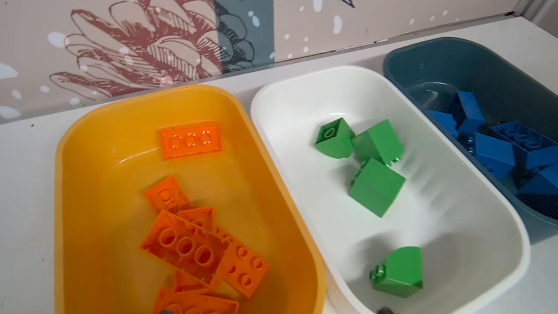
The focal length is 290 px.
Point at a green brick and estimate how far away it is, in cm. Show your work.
Pixel: (377, 183)
Edges: (363, 205), (387, 167)
Span in the image = √((387 - 363)² + (205 - 167)²) = 45 px
Physical span ≈ 4.2 cm
Depth = focal length × physical span / span in the image = 290 × 4.2 / 45 = 27.1 cm
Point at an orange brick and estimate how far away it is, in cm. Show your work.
Pixel: (193, 140)
Edges: (161, 145), (219, 136)
Span in the image = √((219 - 161)² + (145 - 136)²) = 59 px
Physical span ≈ 6.2 cm
Depth = focal length × physical span / span in the image = 290 × 6.2 / 59 = 30.5 cm
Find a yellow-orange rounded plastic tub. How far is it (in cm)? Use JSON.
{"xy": [110, 164], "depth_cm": 29.7}
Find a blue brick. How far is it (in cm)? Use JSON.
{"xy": [466, 110], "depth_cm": 34.5}
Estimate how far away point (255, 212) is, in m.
0.283
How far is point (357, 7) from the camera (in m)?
0.469
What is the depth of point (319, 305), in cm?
17.9
